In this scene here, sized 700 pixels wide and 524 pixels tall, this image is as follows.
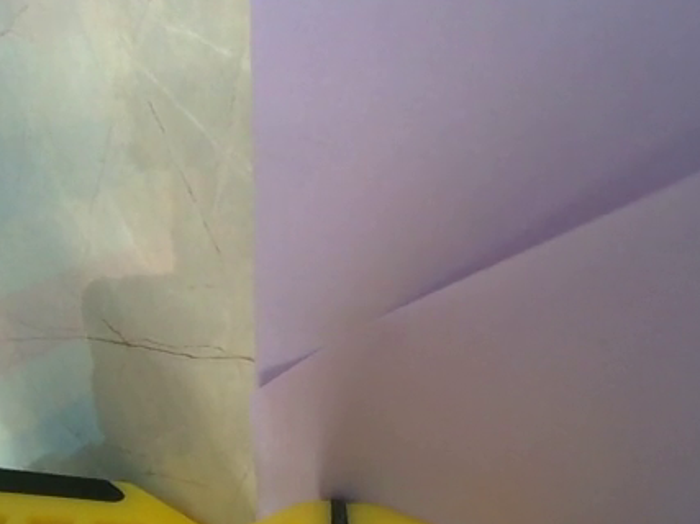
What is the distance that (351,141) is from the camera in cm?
7.0

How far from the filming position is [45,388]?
0.138 metres

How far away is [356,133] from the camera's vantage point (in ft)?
0.227

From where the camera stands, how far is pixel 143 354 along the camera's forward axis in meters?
0.109

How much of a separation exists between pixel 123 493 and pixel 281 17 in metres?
0.092

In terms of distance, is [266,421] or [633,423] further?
[266,421]

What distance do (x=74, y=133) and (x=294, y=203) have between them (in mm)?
43

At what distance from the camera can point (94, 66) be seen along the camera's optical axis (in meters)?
0.091

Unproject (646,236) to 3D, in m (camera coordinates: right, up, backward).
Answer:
(0.025, 0.002, -0.056)

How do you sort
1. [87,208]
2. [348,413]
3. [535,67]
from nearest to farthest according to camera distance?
[535,67], [348,413], [87,208]

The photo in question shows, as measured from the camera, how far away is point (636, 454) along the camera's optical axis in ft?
0.201

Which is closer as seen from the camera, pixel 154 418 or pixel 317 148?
pixel 317 148

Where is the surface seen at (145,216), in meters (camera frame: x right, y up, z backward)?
(-0.031, 0.007, -0.096)

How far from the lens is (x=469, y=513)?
0.075 metres

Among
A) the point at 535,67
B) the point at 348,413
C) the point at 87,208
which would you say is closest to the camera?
the point at 535,67

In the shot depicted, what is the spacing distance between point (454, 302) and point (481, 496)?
2.4 cm

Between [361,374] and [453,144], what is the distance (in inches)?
1.22

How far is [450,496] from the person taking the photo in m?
0.077

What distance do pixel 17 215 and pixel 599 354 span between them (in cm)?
10.4

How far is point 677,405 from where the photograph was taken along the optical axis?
58 mm

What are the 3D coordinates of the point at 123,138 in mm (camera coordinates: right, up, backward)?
(-32, 18, -92)
